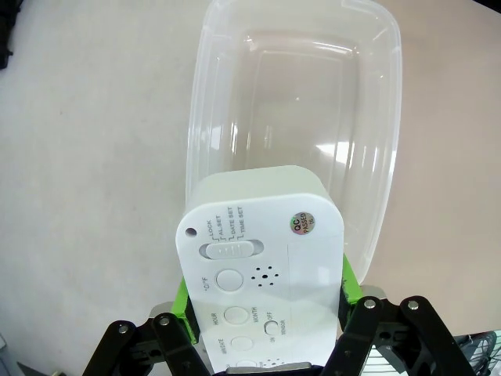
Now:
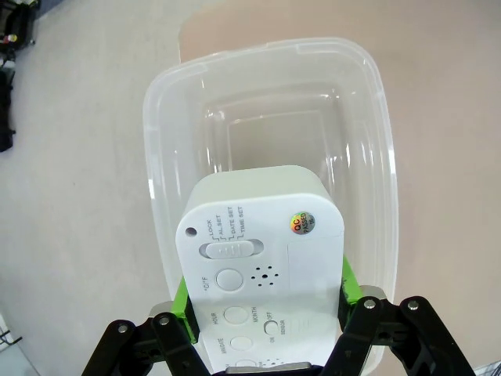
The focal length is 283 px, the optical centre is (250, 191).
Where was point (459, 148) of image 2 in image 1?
[447, 121]
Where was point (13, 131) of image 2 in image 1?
[11, 53]
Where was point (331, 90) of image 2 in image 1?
[353, 46]
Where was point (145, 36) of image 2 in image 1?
out of view
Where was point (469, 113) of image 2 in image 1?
[460, 97]
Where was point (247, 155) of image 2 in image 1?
[272, 81]
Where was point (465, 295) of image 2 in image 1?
[434, 254]
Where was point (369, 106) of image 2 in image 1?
[387, 57]
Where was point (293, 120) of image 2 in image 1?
[317, 61]
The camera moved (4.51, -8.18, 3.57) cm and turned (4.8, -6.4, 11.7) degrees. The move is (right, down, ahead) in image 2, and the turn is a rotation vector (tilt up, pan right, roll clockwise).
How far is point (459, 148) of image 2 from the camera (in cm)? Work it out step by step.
Same point in image 1: (447, 121)
Lens distortion: too large to triangulate
Depth ≈ 27.1 cm
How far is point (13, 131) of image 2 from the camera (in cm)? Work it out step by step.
Same point in image 1: (11, 53)
Lens distortion: too large to triangulate
Depth ≈ 161.7 cm
